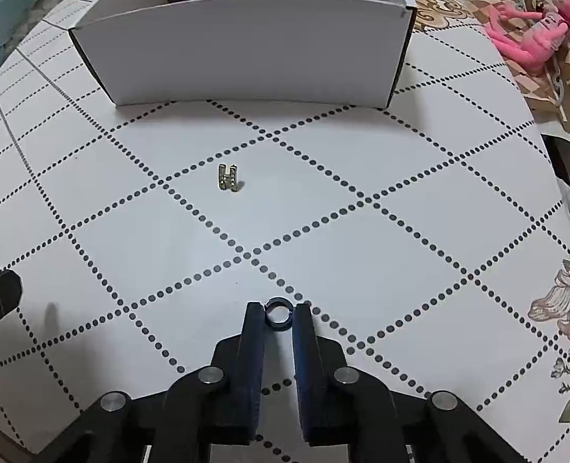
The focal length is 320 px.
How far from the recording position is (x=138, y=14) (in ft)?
0.387

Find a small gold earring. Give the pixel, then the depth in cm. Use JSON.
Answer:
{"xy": [229, 177], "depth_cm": 15.1}

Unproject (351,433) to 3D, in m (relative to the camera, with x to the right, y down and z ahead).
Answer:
(0.016, 0.048, 0.064)

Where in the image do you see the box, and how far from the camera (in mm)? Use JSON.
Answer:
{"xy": [249, 51], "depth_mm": 144}

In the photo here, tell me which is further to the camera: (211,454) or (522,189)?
(522,189)

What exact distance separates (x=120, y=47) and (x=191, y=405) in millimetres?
174

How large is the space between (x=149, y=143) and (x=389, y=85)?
0.459 ft

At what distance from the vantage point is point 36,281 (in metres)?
0.139

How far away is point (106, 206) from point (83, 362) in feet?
0.276

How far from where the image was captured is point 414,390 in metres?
0.116

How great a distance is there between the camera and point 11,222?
15.4cm

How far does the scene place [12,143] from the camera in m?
0.184

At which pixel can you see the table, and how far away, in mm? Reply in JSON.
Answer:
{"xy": [409, 201], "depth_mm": 150}

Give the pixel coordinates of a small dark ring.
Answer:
[278,312]

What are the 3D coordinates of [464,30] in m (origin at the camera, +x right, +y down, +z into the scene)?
(0.164, -0.183, 0.214)

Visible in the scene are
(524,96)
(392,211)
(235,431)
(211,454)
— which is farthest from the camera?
(524,96)

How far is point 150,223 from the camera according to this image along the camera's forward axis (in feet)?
0.491

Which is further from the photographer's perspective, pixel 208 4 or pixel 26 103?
pixel 26 103

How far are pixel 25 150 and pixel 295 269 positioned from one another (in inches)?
8.71

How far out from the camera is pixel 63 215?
154mm

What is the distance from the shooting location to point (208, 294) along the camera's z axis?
0.135 m
